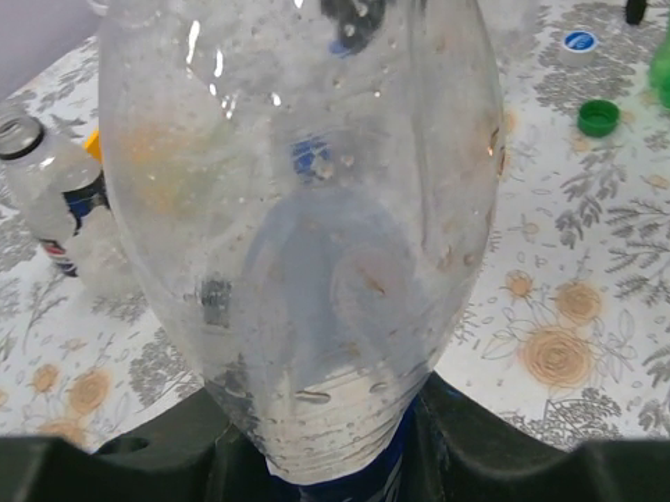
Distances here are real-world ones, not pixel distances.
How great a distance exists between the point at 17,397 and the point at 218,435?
0.370 m

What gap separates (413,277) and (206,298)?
2.7 cm

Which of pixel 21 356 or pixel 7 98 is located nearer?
pixel 21 356

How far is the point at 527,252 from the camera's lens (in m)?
0.374

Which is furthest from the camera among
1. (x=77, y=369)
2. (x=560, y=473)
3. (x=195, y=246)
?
(x=77, y=369)

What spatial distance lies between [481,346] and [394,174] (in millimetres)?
295

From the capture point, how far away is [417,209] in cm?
7.0

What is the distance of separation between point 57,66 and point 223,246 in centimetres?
64.4

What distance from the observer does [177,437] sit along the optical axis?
0.256 ft

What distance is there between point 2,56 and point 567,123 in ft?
1.860

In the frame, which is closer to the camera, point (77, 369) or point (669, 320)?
point (669, 320)

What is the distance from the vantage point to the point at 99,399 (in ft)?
1.198

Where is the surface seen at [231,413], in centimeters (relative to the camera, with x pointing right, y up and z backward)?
(-1.6, -2.4, -8.1)

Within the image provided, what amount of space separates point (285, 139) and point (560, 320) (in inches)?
12.63

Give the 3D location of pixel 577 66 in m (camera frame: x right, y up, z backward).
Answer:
(0.207, 0.157, -0.468)

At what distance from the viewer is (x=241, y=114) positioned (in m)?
0.063

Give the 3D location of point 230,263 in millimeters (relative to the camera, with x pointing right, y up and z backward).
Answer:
(-13, -2, -66)

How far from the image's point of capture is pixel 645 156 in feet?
1.322

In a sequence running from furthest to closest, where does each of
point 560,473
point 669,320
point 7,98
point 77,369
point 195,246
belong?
point 7,98 → point 77,369 → point 669,320 → point 195,246 → point 560,473

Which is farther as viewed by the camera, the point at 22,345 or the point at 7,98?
the point at 7,98

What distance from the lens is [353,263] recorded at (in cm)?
6.8

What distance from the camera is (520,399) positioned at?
0.318 meters

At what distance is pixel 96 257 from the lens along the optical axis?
0.359 m
